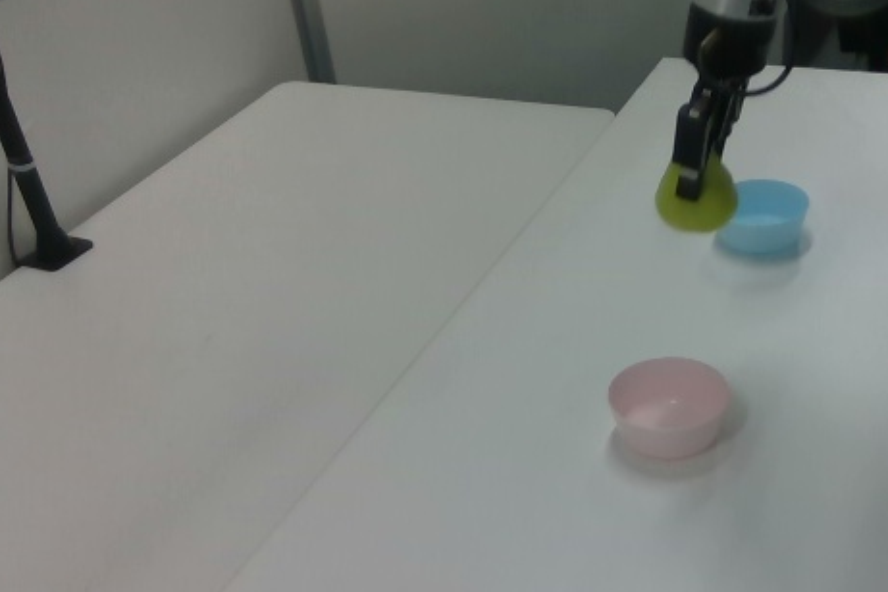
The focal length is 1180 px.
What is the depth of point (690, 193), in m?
1.06
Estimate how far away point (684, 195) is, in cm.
107.0
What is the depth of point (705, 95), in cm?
100.6
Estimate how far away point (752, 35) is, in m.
0.97
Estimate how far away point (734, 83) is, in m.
1.04
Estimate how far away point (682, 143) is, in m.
1.01
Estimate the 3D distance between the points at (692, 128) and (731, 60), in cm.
6.3
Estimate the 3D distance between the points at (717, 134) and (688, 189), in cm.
5.9
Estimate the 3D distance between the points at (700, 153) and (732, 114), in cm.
7.8
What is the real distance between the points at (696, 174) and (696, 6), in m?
0.14
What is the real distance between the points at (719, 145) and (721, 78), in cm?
11.5
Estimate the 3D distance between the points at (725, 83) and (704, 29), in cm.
5.6
